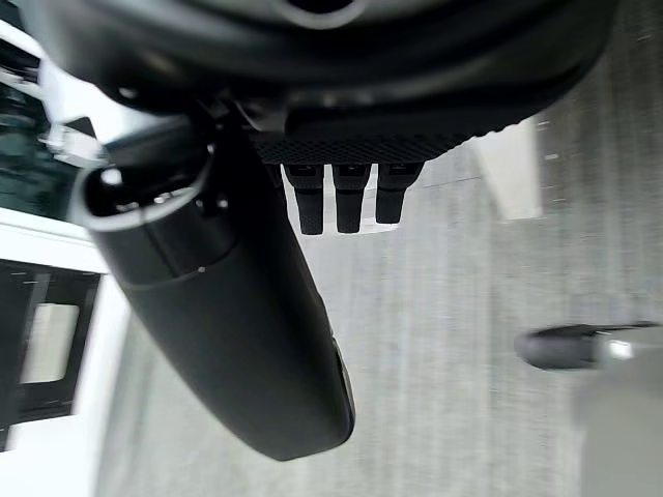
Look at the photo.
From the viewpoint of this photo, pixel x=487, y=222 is 0.61 m away.
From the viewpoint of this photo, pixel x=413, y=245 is 0.69 m away.
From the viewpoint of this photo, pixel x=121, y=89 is 0.05 m away.
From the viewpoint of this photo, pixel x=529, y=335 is 0.54 m away.
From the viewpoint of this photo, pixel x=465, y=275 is 0.61 m away.
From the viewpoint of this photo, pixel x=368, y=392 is 0.68 m away.
